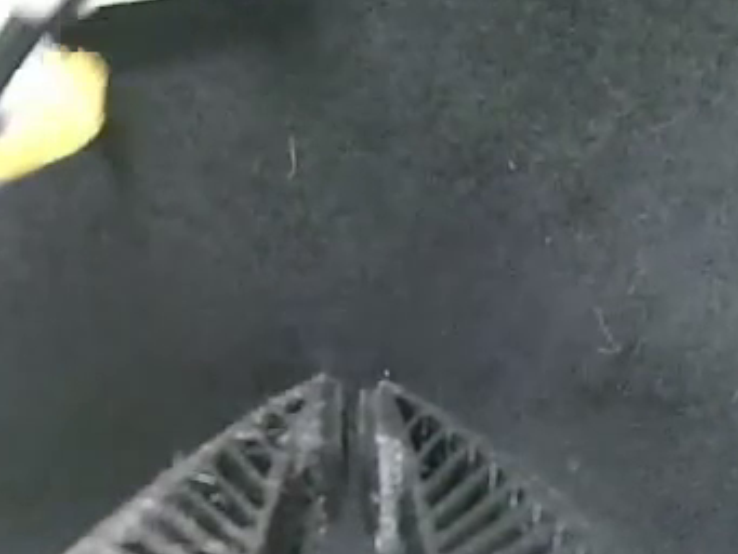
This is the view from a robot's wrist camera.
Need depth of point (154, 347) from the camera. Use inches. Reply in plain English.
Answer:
It's roughly 7.7 inches from the lens.
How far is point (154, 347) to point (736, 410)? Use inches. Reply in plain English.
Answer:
Approximately 4.5 inches.
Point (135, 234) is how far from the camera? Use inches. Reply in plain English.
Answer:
The depth is 7.7 inches.
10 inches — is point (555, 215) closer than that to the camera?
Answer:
yes
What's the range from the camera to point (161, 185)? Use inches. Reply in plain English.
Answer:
Its depth is about 7.7 inches.
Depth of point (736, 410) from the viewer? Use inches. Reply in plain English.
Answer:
The camera is 7.5 inches from point (736, 410).
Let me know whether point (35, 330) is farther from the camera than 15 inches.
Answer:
no
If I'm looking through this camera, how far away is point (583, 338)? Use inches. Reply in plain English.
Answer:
Maybe 7.6 inches.
